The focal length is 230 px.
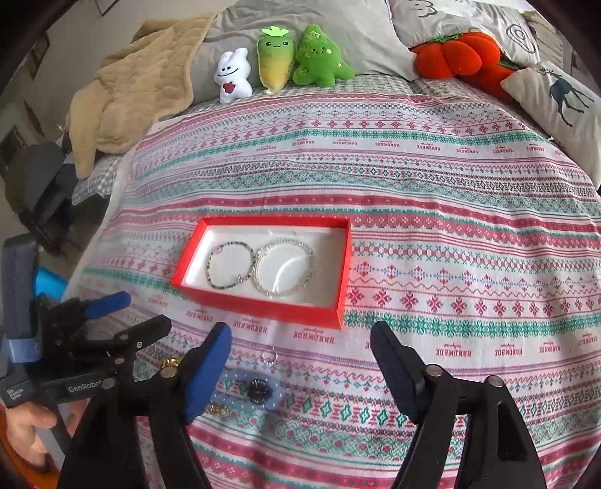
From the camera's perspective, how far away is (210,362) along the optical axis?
0.268 ft

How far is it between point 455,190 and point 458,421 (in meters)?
0.289

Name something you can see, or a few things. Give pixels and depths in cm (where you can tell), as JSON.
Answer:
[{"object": "beige blanket", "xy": [132, 87]}, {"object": "silver bracelet", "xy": [278, 292]}, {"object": "red pumpkin cushion", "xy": [451, 53]}, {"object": "multicoloured bead bracelet", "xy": [225, 287]}, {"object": "red box", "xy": [263, 307], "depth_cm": 20.5}, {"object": "deer pillow", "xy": [560, 94]}]

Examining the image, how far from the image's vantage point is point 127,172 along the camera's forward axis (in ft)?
1.837

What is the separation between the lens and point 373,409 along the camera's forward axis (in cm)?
17.2

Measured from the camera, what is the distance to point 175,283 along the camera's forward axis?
0.226 metres

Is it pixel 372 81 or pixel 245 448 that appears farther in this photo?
pixel 372 81

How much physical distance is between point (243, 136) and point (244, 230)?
275 mm

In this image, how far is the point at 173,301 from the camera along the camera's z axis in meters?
0.266

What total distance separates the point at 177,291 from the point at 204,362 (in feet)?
0.772

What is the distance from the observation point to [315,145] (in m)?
0.351

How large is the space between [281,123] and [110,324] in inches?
18.64

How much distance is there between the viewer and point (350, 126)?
350 millimetres

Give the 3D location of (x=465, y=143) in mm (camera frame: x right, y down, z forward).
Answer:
(279, -205, 281)

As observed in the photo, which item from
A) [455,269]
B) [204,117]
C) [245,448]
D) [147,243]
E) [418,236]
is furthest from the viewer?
[204,117]

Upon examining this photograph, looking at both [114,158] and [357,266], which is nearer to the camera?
[357,266]

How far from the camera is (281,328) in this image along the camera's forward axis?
0.233m

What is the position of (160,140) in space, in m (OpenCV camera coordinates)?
(-0.398, -0.350, 0.496)
